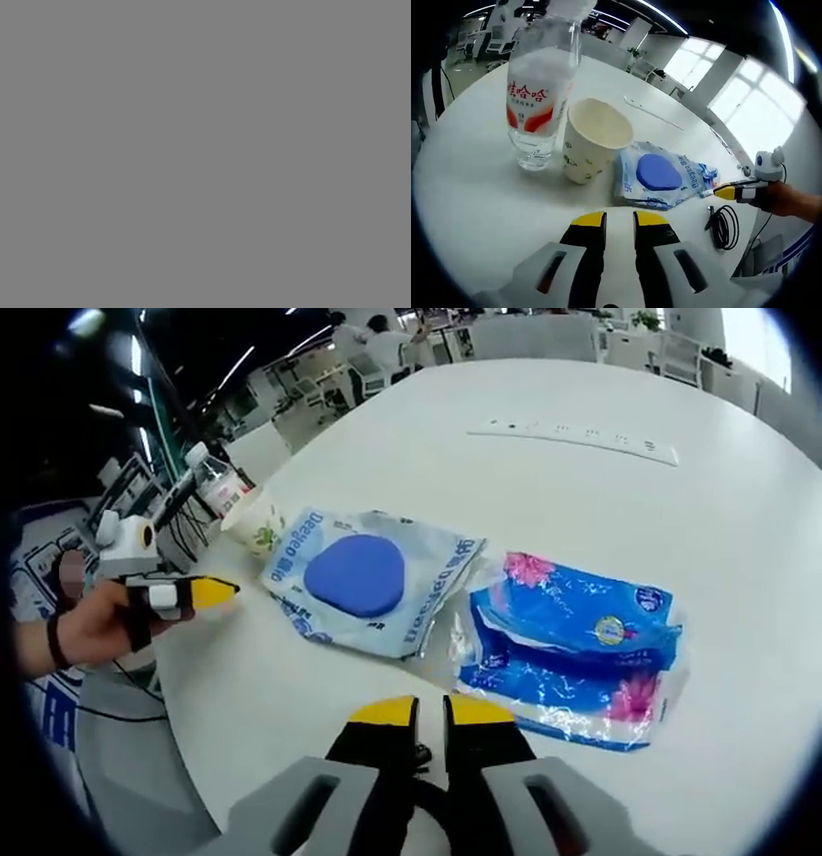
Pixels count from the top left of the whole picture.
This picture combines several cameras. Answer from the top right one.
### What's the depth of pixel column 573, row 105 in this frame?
11.6 cm, roughly.

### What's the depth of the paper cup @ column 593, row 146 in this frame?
10.1 cm, roughly.

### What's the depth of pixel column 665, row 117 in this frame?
51.1 cm, roughly.

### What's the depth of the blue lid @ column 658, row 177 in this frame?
21.8 cm, roughly.

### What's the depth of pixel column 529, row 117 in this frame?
8.1 cm, roughly.

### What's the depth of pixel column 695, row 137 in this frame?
58.7 cm, roughly.

